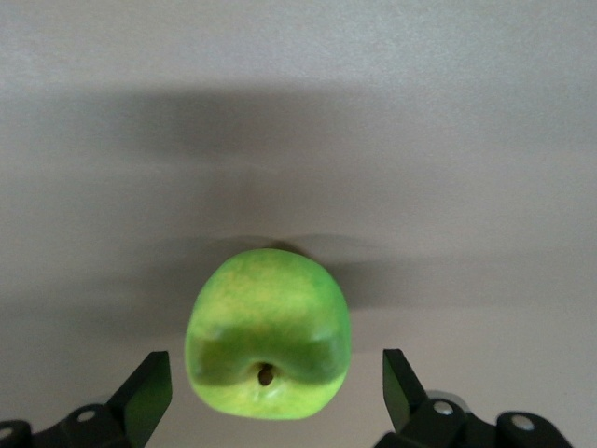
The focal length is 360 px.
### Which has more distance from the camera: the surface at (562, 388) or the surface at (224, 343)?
surface at (562, 388)

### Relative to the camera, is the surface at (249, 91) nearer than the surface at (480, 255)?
yes

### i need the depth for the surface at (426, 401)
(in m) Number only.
0.110

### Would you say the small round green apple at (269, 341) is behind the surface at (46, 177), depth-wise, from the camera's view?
no

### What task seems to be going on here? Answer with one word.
Grasping

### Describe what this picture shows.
A green apple sits on a plain grey surface between the two black fingers of a gripper.

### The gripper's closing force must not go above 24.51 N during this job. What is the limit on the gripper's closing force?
The closing force limit is 24.51 N.

